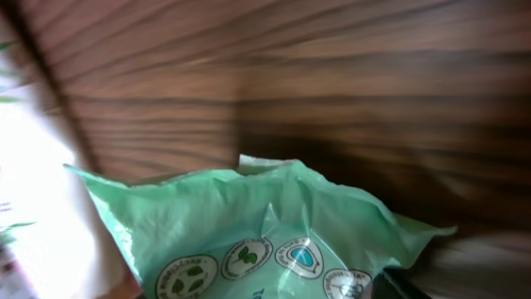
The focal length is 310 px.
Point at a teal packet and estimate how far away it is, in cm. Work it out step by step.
Location: (256, 244)
Endpoints: (120, 247), (423, 247)
Apparent size = 423 − 120 = 303 px
True size ≈ 6.9 cm
Depth = focal length × true size / apparent size = 310 × 6.9 / 303 = 7.1 cm
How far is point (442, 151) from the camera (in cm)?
6.8
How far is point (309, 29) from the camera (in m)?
0.071
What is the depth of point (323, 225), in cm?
7.5
